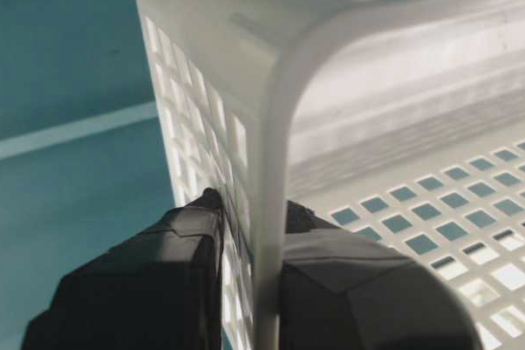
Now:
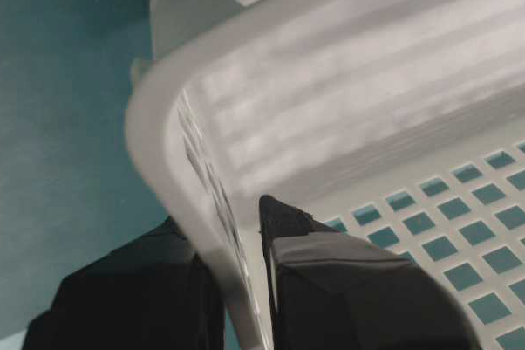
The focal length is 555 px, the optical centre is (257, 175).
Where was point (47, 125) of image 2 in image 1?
out of view
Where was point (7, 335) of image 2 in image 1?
out of view
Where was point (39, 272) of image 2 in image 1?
out of view
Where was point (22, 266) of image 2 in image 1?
out of view
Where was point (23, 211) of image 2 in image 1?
out of view
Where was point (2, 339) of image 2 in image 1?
out of view
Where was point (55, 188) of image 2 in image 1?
out of view
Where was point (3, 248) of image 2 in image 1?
out of view
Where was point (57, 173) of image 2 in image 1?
out of view
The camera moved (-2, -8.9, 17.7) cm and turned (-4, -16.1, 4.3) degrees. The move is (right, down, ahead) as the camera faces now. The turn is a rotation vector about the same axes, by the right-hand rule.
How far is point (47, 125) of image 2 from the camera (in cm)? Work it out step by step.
Same point in image 1: out of view, so can't triangulate
Depth ~ 21.5 cm
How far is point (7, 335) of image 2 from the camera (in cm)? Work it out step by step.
Same point in image 1: out of view, so can't triangulate
Depth ~ 24.5 cm
